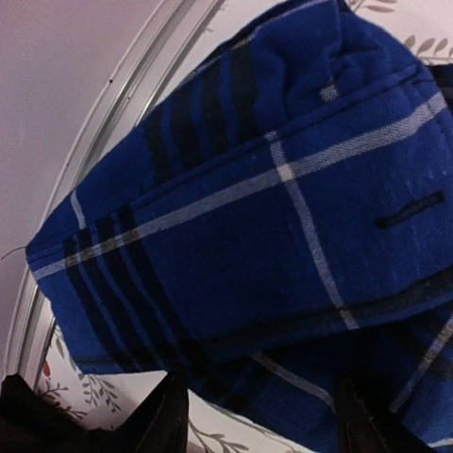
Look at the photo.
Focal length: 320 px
Operator: Would turning the camera left swing it away from or toward the cloth at pixel (15, 422)?
Robot: toward
Operator: Would someone who claims the blue plaid shirt at pixel (313, 217) lies right of the image centre be mistaken?
Robot: no
